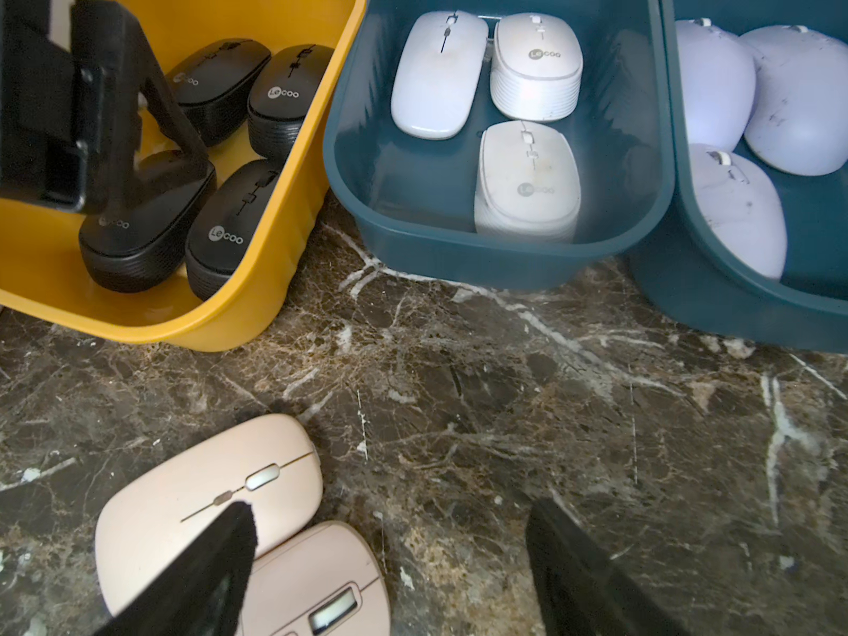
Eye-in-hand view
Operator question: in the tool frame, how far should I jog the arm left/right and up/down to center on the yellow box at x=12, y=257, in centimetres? 19.3 centimetres to the left, 3.2 centimetres up
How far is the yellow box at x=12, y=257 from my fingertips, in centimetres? About 22.4 centimetres
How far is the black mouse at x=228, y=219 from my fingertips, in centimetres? About 17.3 centimetres
